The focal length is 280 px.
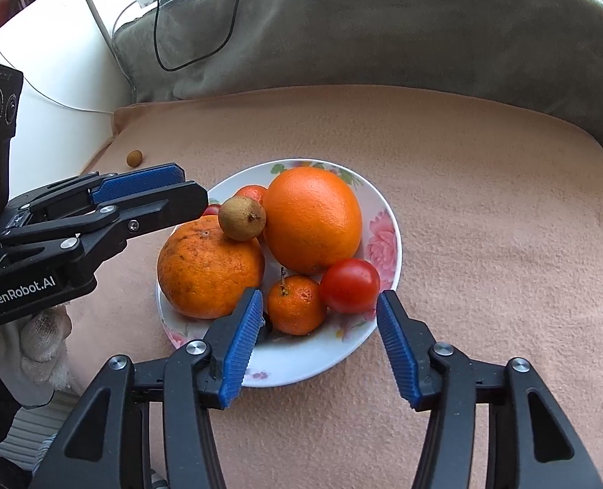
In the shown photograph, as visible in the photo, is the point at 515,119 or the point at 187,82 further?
the point at 187,82

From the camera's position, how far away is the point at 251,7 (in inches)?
9.21

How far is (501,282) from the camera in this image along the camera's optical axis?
157 mm

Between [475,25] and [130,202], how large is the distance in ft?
1.062

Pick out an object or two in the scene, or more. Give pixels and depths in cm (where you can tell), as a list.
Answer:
- tomato (350,285): 14.1 cm
- plate (384,276)

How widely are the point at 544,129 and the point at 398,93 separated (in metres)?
0.185

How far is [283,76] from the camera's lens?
0.998 feet

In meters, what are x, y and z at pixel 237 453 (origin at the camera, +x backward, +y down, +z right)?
(-0.141, 0.140, -0.044)

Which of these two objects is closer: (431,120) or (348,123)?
(431,120)

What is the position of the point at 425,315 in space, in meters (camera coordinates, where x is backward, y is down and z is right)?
(-0.162, 0.047, 0.079)

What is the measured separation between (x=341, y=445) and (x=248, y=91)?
0.415 m

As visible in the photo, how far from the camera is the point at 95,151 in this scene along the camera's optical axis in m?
0.428

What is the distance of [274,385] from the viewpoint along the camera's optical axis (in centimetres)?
13.4

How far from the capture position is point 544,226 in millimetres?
163

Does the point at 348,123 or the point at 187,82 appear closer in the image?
the point at 348,123

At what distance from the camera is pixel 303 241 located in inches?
6.10

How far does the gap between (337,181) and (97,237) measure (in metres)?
0.134

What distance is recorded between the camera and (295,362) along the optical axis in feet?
0.476
